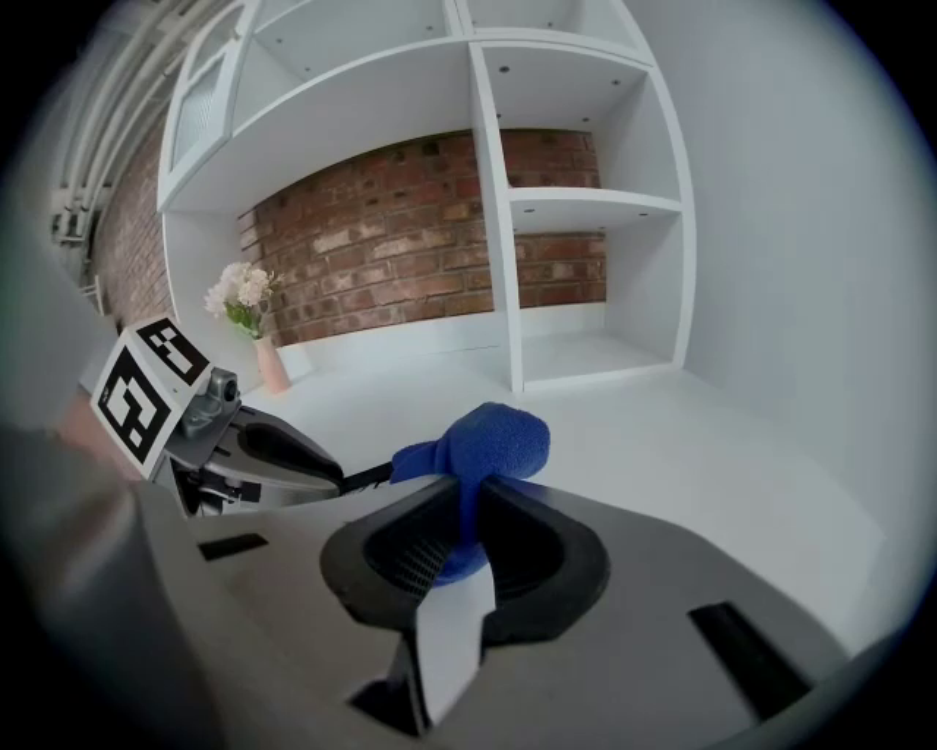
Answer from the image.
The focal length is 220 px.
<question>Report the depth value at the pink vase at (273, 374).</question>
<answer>I'd estimate 40.8 cm.</answer>
